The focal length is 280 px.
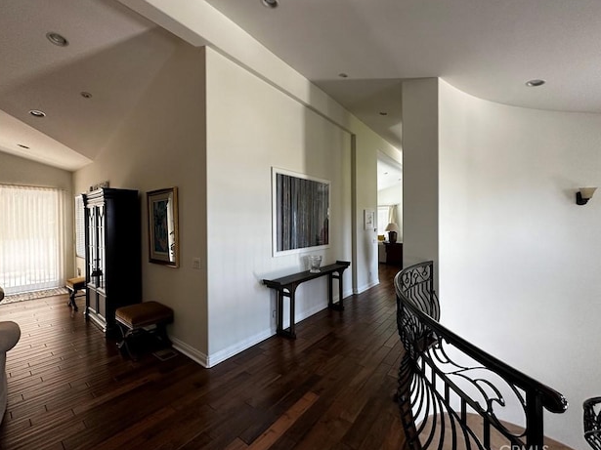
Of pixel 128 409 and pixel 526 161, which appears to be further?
pixel 526 161

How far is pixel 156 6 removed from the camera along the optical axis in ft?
7.40

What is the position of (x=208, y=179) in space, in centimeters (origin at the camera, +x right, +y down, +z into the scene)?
(-94, -47, 282)

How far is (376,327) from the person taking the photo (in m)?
3.81

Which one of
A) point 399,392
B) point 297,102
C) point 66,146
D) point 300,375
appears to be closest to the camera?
point 399,392

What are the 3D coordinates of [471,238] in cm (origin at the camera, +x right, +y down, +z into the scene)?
(242, 20, 387)

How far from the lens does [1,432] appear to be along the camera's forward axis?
6.59 feet

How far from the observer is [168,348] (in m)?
3.22

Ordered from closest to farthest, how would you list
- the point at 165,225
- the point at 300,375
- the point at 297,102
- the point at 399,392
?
the point at 399,392, the point at 300,375, the point at 165,225, the point at 297,102

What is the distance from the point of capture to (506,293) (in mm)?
4072

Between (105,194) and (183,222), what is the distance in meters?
1.37

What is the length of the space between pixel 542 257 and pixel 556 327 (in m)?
1.11

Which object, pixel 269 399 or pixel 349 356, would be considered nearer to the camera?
pixel 269 399

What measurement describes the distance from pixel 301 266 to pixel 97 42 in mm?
3535

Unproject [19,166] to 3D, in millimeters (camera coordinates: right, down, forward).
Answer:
(-6286, -1306, 6232)

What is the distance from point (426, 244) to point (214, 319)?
268 cm

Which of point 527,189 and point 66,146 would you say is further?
point 66,146

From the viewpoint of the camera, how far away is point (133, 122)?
3993 millimetres

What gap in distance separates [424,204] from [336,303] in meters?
2.29

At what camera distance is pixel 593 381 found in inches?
163

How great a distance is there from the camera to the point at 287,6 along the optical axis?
2485 millimetres

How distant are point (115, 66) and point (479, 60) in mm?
4180

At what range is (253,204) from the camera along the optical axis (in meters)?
3.30
